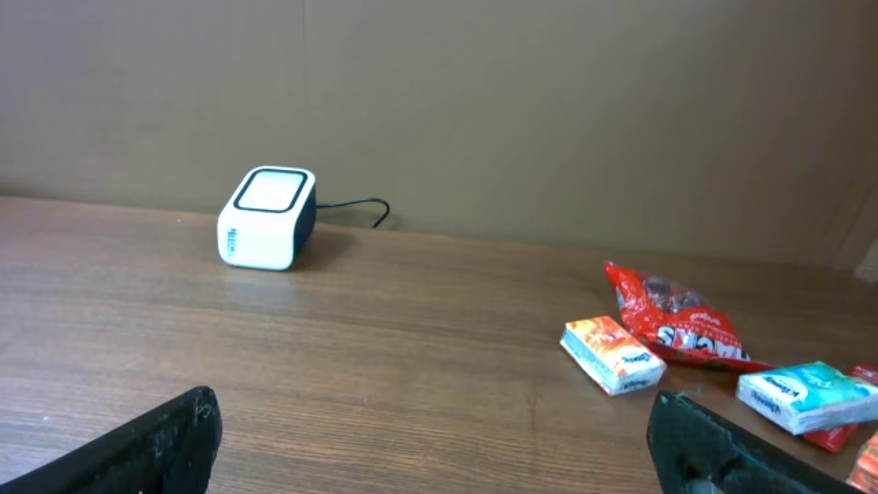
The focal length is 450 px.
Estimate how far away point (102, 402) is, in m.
0.322
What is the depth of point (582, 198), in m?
0.599
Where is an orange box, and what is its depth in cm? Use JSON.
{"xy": [608, 351], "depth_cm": 36.7}
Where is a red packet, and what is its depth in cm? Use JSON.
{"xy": [830, 438], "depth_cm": 33.1}
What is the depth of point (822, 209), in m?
0.578
